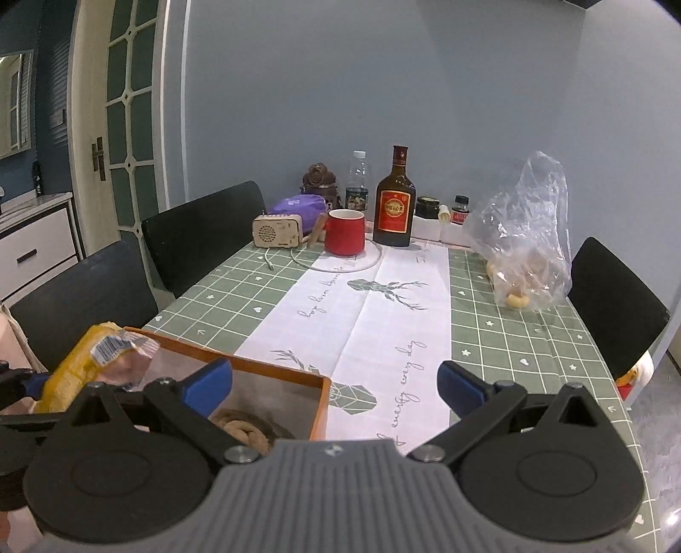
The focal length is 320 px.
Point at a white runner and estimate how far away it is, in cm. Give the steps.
Position in the image: (374, 329)
Opposite edges: (241, 345), (450, 349)
Size in pixels = √((450 - 241)² + (349 - 345)²) = 209 px
Actual size ≈ 30.5 cm
Depth = focal length × actual size / size in pixels = 320 × 30.5 / 209 = 46.7 cm
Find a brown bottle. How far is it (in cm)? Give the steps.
Position in the image: (396, 192)
Opposite edges: (376, 193), (415, 198)
Size in pixels = √((415 - 376)² + (198 - 193)²) = 39 px
Actual size ≈ 9.4 cm
Depth = focal length × actual size / size in pixels = 320 × 9.4 / 39 = 77.1 cm
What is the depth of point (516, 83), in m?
0.633
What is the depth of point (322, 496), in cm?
4.7
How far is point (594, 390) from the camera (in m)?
0.345
